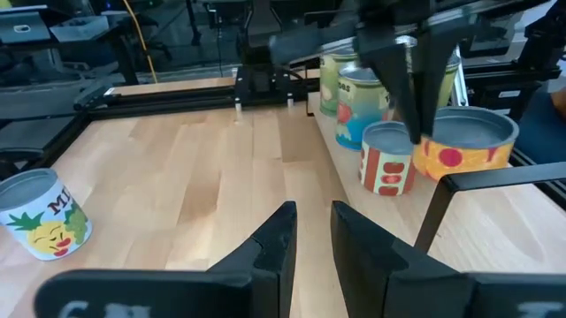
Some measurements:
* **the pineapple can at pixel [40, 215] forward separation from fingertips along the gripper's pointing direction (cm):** 15.7
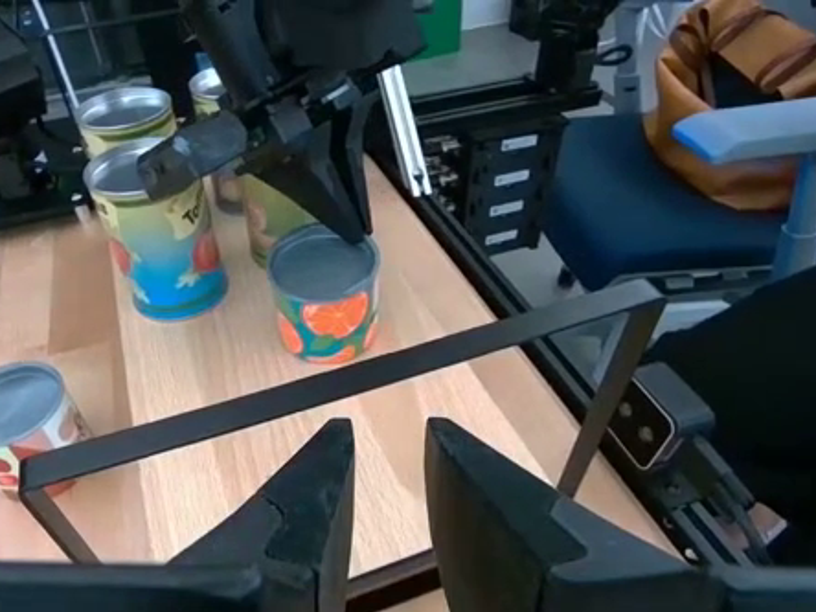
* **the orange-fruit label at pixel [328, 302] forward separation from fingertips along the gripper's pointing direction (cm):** 21.1
